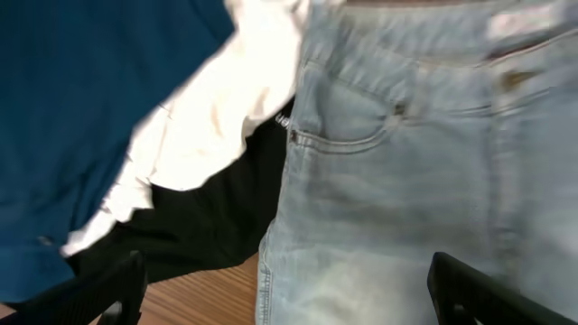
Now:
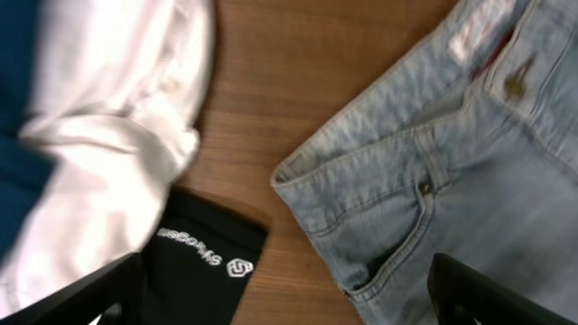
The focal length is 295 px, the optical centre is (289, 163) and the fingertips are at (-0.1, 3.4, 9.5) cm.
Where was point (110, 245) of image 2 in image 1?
[253, 107]
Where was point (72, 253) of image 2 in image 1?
[222, 105]
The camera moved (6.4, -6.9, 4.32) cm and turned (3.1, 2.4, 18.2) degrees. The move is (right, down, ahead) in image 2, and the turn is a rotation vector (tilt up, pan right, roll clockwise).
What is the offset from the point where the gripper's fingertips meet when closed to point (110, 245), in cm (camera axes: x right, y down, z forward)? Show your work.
Same point in image 1: (253, 107)
Lens distortion: small
Corrected for the turn = (253, 107) rotated by (-3.1, -2.4, -18.2) degrees = (228, 139)
Disparity in x = 228 - 110 = 118 px
Pixels from centre = 228 - 289 = -61 px
Depth = (focal length · move right - pixels from centre · move ahead) / disparity = (295 · 6.4 - (-61) · 4.32) / 118 = (1888 - (-263.52)) / 118 = 2151.52 / 118 = 18.2 cm
Right of the camera ≈ -11.2 cm
Down from the camera ≈ 5.1 cm
From the fingertips = (right, down, depth) - fingertips = (-11.2, 5.1, 18.2) - (-0.1, 3.4, 9.5) = (-11.1, 1.7, 8.7) cm
If I closed now, would that point be between the fingertips? no
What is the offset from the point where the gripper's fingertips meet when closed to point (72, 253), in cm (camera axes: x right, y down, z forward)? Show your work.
Same point in image 1: (222, 105)
Lens distortion: small
Corrected for the turn = (222, 105) rotated by (-3.1, -2.4, -18.2) degrees = (197, 146)
Disparity in x = 197 - 72 = 125 px
Pixels from centre = 197 - 289 = -92 px
Depth = (focal length · move right - pixels from centre · move ahead) / disparity = (295 · 6.4 - (-92) · 4.32) / 125 = (1888 - (-397.44)) / 125 = 2285.44 / 125 = 18.3 cm
Right of the camera ≈ -13.7 cm
Down from the camera ≈ 5.7 cm
From the fingertips = (right, down, depth) - fingertips = (-13.7, 5.7, 18.3) - (-0.1, 3.4, 9.5) = (-13.6, 2.3, 8.8) cm
If I closed now, would that point be between the fingertips? no
